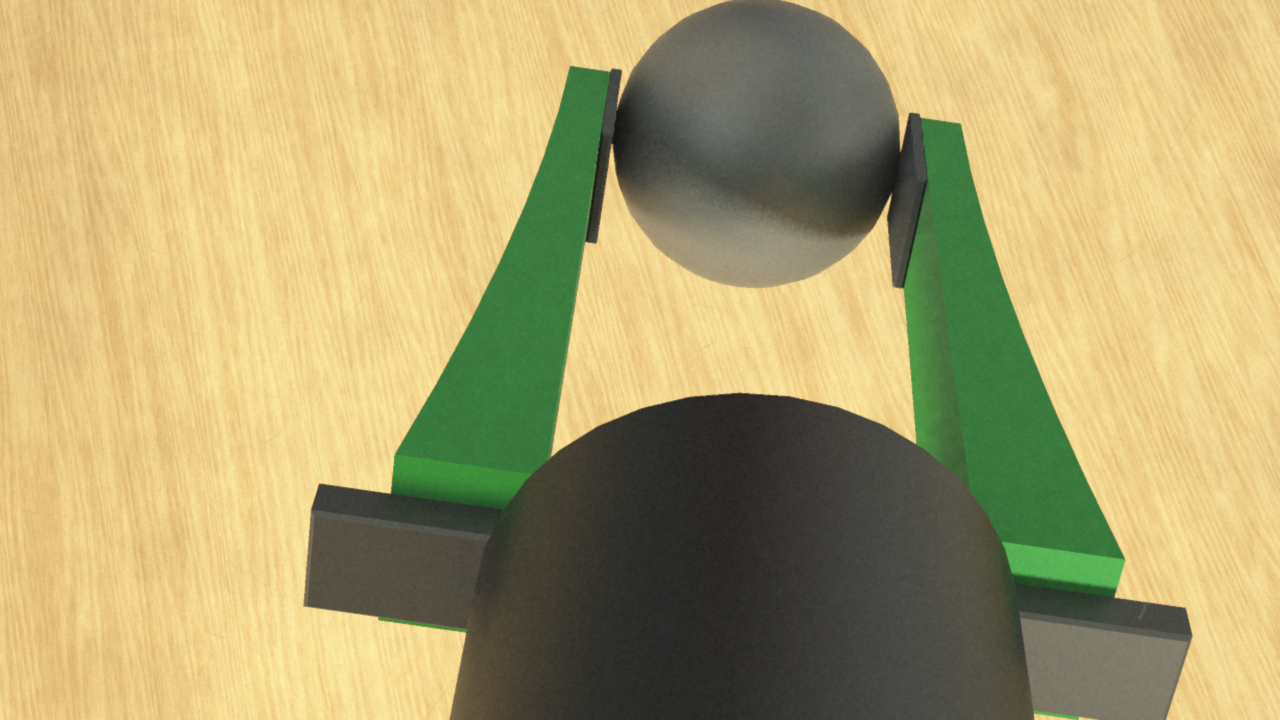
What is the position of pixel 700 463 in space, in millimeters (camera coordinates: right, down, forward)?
(6, 10, 224)

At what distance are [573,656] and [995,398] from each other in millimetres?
89

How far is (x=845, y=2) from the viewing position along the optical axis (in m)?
1.69

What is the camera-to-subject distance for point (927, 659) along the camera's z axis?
8.06 inches

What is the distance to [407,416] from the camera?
4.986 ft

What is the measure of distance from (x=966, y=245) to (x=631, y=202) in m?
0.06

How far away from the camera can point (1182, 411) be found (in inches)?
59.54

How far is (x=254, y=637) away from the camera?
1443 mm

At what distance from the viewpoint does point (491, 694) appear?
210 millimetres

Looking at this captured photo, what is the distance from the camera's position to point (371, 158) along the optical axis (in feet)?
5.32

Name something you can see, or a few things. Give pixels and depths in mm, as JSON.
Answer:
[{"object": "ball", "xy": [756, 143], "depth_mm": 330}]

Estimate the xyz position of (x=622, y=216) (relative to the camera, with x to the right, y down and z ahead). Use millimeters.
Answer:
(-12, -97, 1595)

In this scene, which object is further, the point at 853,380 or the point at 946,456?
the point at 853,380

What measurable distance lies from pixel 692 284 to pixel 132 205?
0.39 meters

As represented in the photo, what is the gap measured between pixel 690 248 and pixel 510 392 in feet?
0.28

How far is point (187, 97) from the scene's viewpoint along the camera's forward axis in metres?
1.65

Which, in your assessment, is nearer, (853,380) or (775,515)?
(775,515)

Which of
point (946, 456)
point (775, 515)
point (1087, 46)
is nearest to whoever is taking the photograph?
point (775, 515)
